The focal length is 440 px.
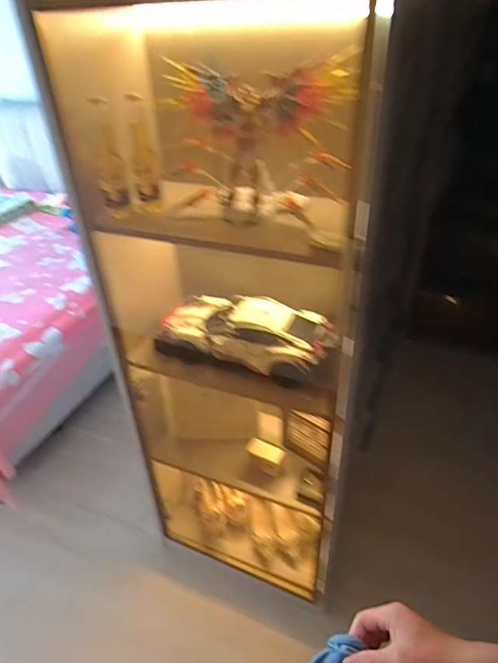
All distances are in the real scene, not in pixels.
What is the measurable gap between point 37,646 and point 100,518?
0.399 metres

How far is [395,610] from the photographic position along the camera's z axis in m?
0.495

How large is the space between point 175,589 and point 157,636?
12.9 cm

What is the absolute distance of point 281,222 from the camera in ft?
2.861

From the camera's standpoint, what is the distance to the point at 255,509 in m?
1.437

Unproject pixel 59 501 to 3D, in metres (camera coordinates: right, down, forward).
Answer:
(-0.673, 0.607, 1.574)

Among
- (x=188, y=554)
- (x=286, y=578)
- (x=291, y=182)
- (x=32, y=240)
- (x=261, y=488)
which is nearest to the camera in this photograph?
(x=291, y=182)

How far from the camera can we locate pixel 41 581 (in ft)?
4.550

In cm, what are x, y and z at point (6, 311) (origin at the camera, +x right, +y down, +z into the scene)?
(-99.7, -8.3, 182.9)

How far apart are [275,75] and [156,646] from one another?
1.469m

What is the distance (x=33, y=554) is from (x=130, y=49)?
149.0 centimetres

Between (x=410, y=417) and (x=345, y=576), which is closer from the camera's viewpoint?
(x=345, y=576)

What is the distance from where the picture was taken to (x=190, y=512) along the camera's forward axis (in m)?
1.502

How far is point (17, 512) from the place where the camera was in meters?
1.514

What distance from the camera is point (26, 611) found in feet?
4.353

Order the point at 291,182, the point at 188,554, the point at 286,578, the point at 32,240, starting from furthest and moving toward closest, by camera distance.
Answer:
1. the point at 32,240
2. the point at 188,554
3. the point at 286,578
4. the point at 291,182

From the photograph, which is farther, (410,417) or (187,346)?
(410,417)

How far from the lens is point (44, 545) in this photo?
4.777ft

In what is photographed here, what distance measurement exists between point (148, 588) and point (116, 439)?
0.615m

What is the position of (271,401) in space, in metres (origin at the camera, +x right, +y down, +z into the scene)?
(0.050, 0.154, 0.980)

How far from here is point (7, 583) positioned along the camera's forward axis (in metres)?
1.379

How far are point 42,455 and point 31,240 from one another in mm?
1251

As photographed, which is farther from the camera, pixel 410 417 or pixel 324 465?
pixel 410 417
